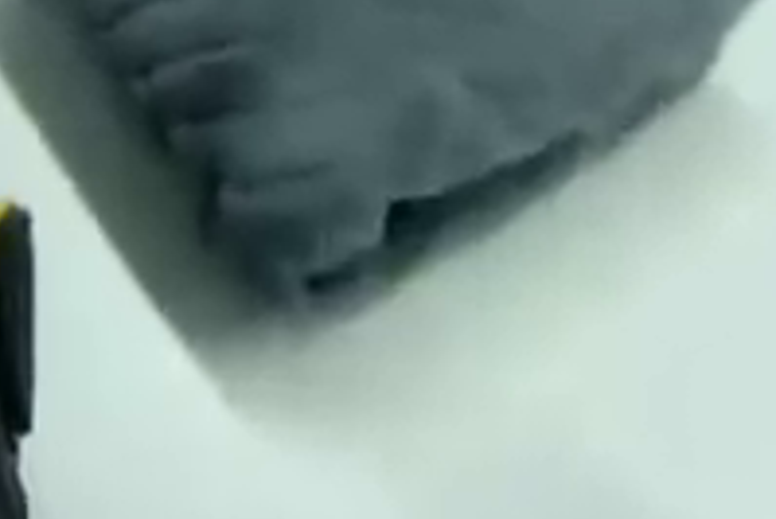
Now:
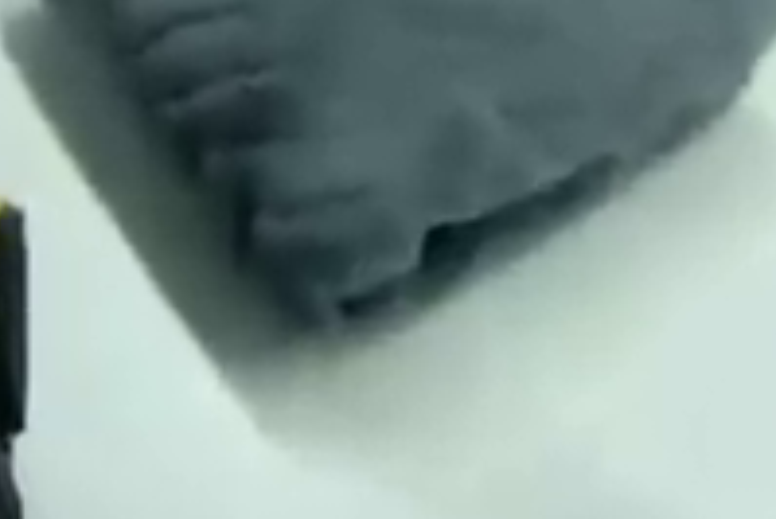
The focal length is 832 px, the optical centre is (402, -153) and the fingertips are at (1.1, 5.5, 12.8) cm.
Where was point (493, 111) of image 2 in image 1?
[460, 86]
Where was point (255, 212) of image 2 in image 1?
[220, 186]
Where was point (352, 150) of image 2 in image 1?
[314, 123]
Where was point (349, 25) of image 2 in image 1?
[319, 1]
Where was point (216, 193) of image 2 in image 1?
[186, 168]
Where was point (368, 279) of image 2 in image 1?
[333, 254]
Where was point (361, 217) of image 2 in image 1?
[323, 191]
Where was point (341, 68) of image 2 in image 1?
[311, 43]
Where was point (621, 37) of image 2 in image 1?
[587, 16]
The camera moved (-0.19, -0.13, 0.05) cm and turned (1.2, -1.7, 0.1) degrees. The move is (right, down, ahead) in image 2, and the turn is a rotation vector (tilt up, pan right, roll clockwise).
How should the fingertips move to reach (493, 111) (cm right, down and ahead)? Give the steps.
In image 1: (460, 86)
Lens distortion: small
With the camera's turn undone = (460, 86) rotated by (-1.2, 1.7, -0.1) degrees = (486, 105)
Shift in x = 486 - 493 = -7 px, too small to triangulate
Depth ~ 16.2 cm
Right of the camera ~ 1.8 cm
Down from the camera ~ 5.3 cm
From the fingertips = (right, down, depth) - fingertips = (1.8, 5.3, 16.2) - (1.1, 5.5, 12.8) = (0.7, -0.2, 3.4) cm
If I closed now, would that point be between the fingertips? no
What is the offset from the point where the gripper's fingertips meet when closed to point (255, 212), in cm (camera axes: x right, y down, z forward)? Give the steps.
In image 1: (220, 186)
Lens distortion: large, but it has little effect on this depth
With the camera's turn undone = (220, 186) rotated by (-1.2, 1.7, -0.1) degrees = (245, 205)
Shift in x = 245 - 255 = -10 px
Pixels from centre = 245 - 402 = -157 px
Depth = (focal length * move right - pixels from centre * move ahead) / shift = (832 * (-0.19) - (-157) * 0.05) / (-10) = (-158.08 - (-7.85)) / (-10) = -150.23 / (-10) = 15.0 cm
Right of the camera ~ -2.9 cm
Down from the camera ~ 7.1 cm
From the fingertips = (right, down, depth) - fingertips = (-2.9, 7.1, 15.0) - (1.1, 5.5, 12.8) = (-4.0, 1.6, 2.2) cm
If I closed now, would that point be between the fingertips? no
